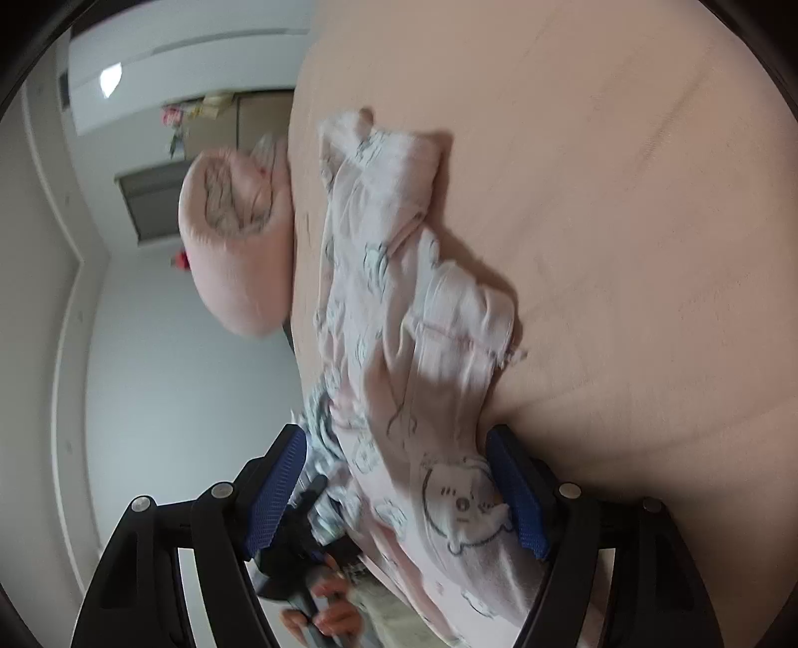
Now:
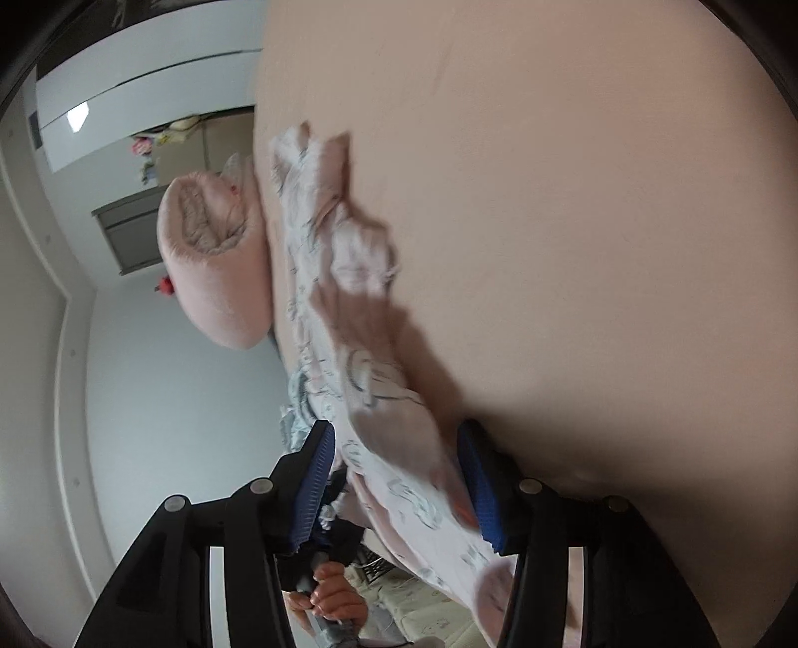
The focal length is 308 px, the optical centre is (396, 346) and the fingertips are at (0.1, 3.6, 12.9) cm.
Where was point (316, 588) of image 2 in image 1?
[319, 609]
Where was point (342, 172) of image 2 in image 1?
[433, 184]
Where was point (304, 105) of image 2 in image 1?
[366, 87]
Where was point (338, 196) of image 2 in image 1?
[422, 215]
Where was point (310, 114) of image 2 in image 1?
[374, 99]
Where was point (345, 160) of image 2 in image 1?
[439, 169]
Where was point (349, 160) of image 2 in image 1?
[446, 171]
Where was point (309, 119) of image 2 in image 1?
[372, 105]
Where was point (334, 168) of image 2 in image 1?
[425, 178]
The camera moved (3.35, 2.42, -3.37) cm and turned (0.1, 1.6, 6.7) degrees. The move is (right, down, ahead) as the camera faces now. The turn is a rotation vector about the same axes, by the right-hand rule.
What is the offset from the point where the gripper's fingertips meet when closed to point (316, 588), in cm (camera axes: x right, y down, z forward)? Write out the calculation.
In image 1: (319, 609)
Lens distortion: too large to triangulate
Depth ≈ 23.3 cm
Right of the camera ≈ -8.1 cm
Down from the camera ≈ 24.7 cm
From the fingertips = (right, down, depth) - fingertips = (-8.1, 24.7, 23.3) - (0.1, 3.6, 12.9) = (-8.2, 21.1, 10.4) cm
Would the fingertips close on that exact spot? no
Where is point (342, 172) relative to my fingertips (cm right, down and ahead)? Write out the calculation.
In image 1: (433, 184)
Lens distortion: too large to triangulate
Depth ≈ 14.4 cm
Right of the camera ≈ -2.9 cm
Down from the camera ≈ -9.3 cm
From the fingertips = (right, down, depth) - fingertips = (-2.9, -9.3, 14.4) - (0.1, 3.6, 12.9) = (-3.0, -12.9, 1.5) cm
Would the fingertips close on that exact spot? no
